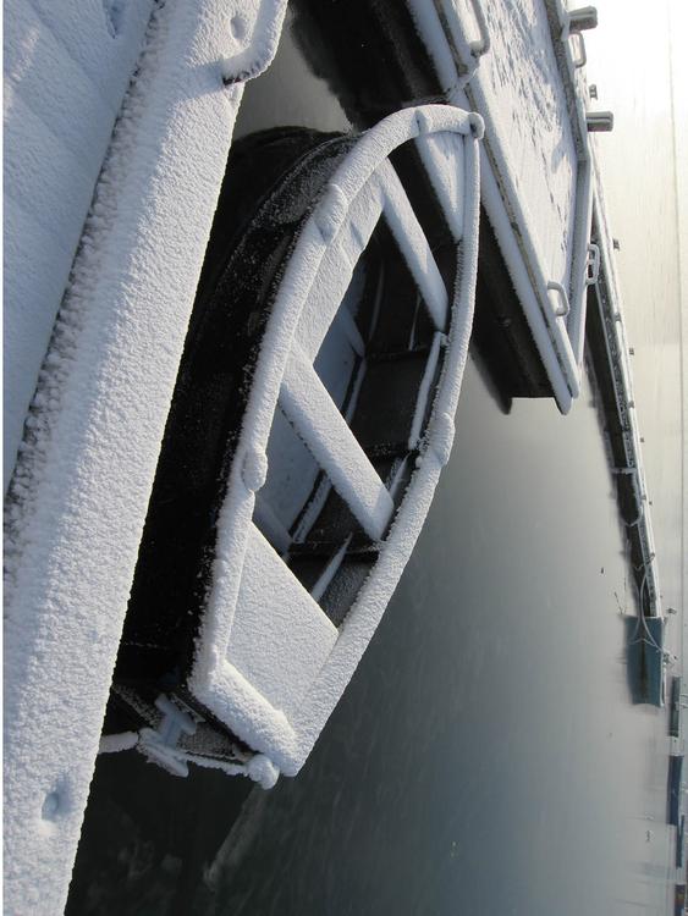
Where along the depth axis is the boat at (302, 437), counting from the camera? Answer: Around 4.09 m.
